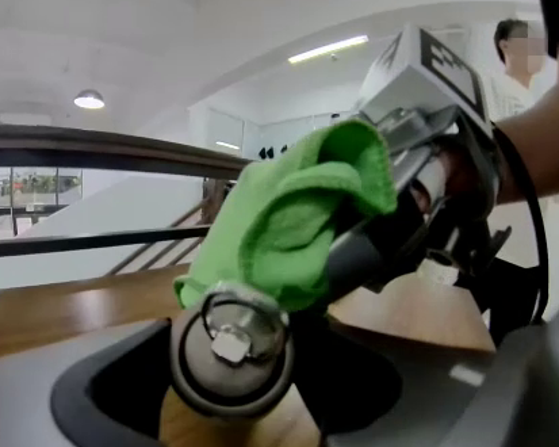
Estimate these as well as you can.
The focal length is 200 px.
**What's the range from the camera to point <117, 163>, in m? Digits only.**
0.324

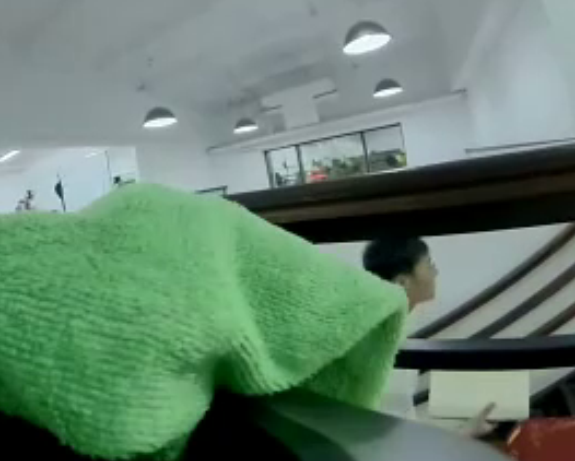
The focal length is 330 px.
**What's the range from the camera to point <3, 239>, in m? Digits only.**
0.057

